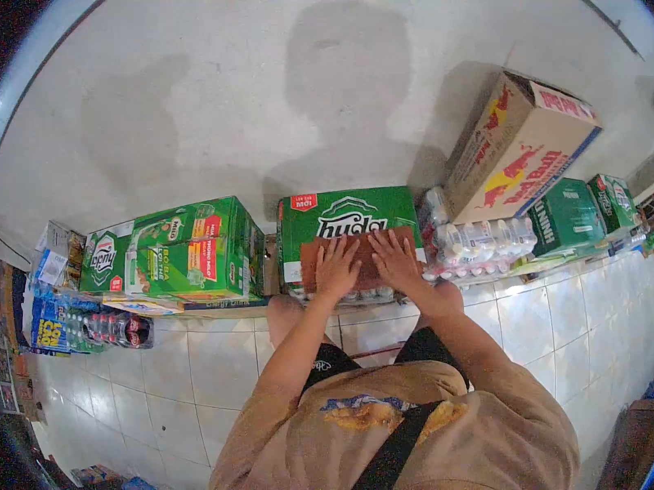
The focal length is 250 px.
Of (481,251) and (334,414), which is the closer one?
(334,414)

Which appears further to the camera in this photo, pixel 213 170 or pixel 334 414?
pixel 213 170

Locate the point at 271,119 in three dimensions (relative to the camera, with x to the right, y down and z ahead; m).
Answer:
(-0.110, -0.241, 0.430)

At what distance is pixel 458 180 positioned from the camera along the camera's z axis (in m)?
0.521

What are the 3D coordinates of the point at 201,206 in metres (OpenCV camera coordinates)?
(-0.344, -0.106, 0.619)

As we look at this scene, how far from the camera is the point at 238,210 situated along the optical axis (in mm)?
650

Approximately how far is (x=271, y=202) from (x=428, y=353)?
576mm

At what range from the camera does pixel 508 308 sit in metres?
0.987

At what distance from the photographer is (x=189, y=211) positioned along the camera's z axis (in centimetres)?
61.9

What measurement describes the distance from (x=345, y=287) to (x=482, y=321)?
91.7 cm

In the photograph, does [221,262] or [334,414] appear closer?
[334,414]

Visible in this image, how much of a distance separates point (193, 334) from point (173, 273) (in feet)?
2.370

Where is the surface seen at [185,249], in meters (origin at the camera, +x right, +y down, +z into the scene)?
(-0.369, 0.011, 0.577)

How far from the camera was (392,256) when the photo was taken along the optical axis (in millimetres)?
575

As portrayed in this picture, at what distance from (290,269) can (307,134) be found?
1.035ft

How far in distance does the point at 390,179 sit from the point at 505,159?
0.320 m

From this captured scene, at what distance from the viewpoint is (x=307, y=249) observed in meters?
0.616

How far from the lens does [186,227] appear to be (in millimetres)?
604

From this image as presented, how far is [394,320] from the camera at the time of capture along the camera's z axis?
1.071 meters

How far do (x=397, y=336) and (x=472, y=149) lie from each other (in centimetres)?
89.0

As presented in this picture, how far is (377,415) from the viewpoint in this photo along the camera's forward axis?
0.248 m
